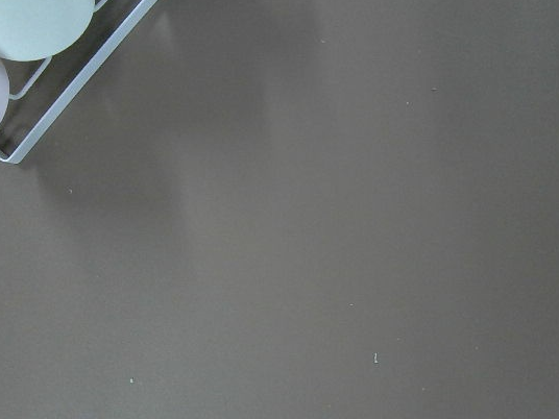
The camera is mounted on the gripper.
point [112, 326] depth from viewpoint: 37 centimetres
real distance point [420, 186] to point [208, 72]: 18 centimetres
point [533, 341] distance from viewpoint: 35 centimetres
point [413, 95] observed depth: 36 centimetres
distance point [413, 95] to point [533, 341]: 20 centimetres
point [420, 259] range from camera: 36 centimetres
